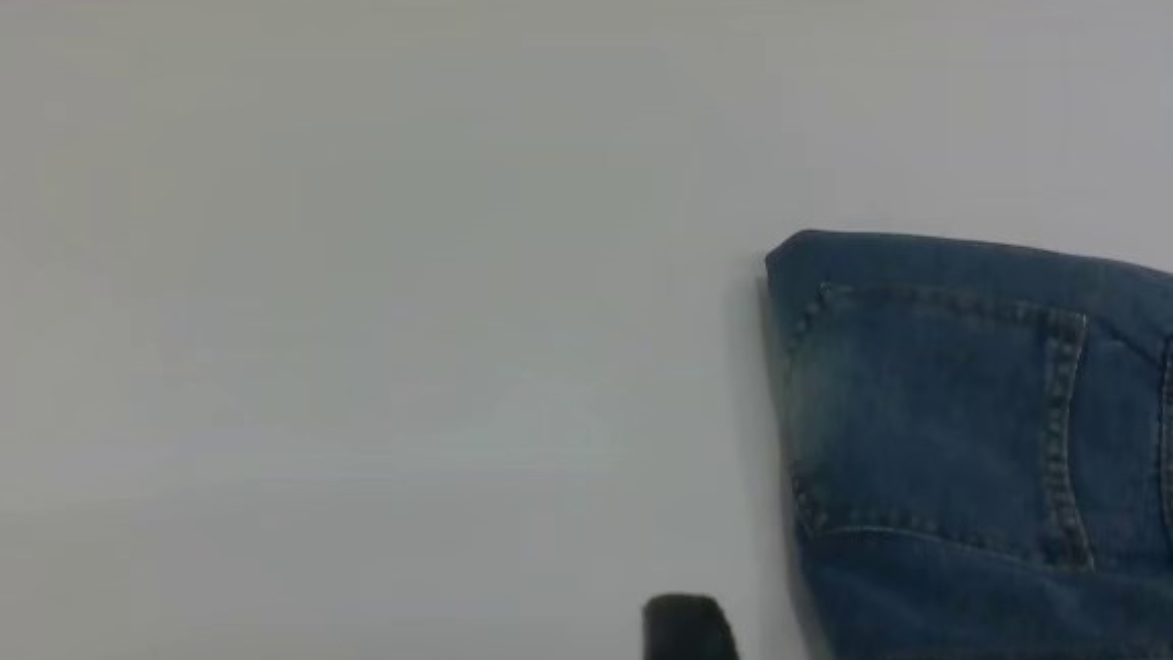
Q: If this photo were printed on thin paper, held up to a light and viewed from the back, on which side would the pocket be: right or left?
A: left
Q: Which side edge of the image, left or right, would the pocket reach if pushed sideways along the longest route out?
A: left
